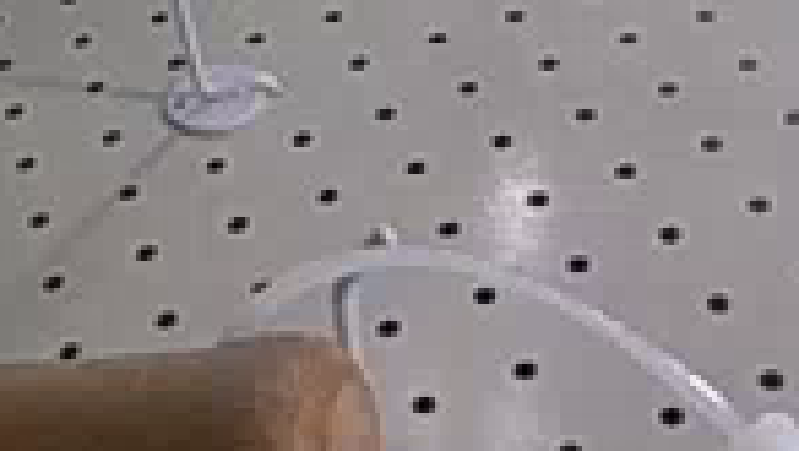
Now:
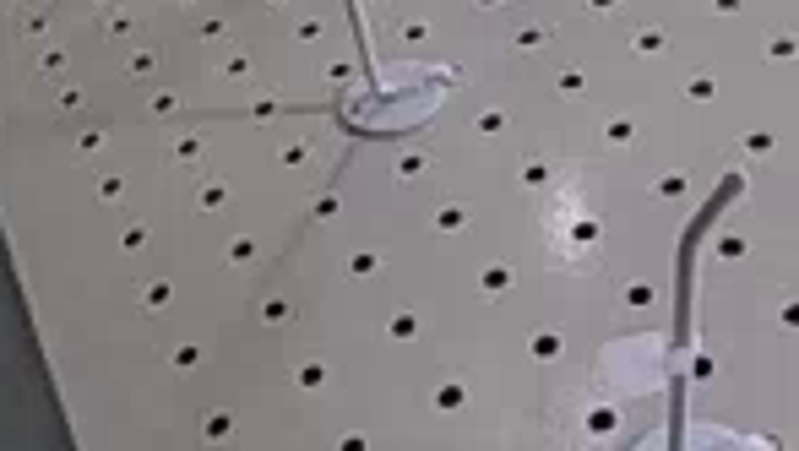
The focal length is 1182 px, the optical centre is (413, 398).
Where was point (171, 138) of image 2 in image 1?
[1, 100]
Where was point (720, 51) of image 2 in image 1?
[528, 108]
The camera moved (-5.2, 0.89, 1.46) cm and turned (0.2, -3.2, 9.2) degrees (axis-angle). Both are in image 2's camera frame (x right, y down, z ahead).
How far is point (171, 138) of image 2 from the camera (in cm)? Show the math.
In image 1: (1, 100)
Lens distortion: small
Without the rotation = (1, 100) rotated by (-0.2, 3.2, -9.2) degrees = (33, 173)
Parallax in x = 33 - 171 = -138 px
Pixels from centre = 33 - 413 = -380 px
Depth = (focal length * move right - pixels from centre * move ahead) / parallax = (1182 * (-5.2) - (-380) * 1.46) / (-138) = (-6146.4 - (-554.8)) / (-138) = -5591.6 / (-138) = 40.5 cm
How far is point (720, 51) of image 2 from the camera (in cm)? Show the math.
In image 1: (528, 108)
Lens distortion: small
Without the rotation = (528, 108) rotated by (-0.2, 3.2, -9.2) degrees = (547, 91)
Parallax in x = 547 - 720 = -173 px
Pixels from centre = 547 - 413 = 134 px
Depth = (focal length * move right - pixels from centre * move ahead) / parallax = (1182 * (-5.2) - 134 * 1.46) / (-173) = (-6146.4 - 195.64) / (-173) = -6342.04 / (-173) = 36.7 cm
